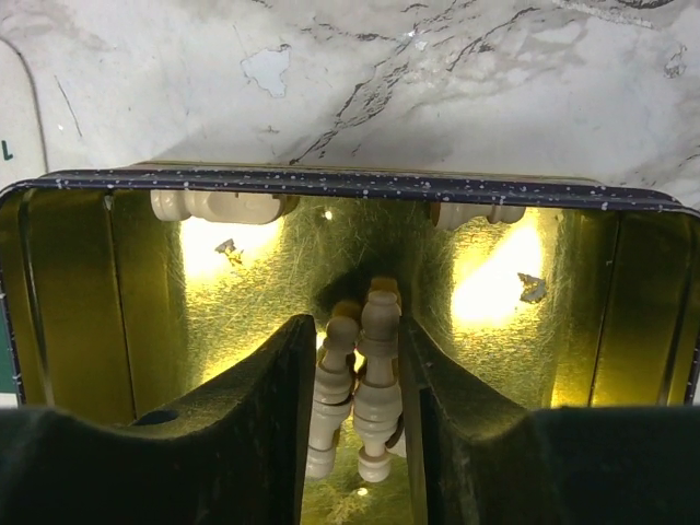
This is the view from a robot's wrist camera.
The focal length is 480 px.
Quick sanity check: point 452,47 more than 9 centimetres out from the camera?
=> yes
Find the depth of point 620,71.
=> 14.1 centimetres
Check whether the distance from the camera to point 644,165 is below 8 centimetres.
=> no
Quick one: depth of point 106,221?
=> 16.2 centimetres
What is the depth value of point 580,129?
=> 14.7 centimetres
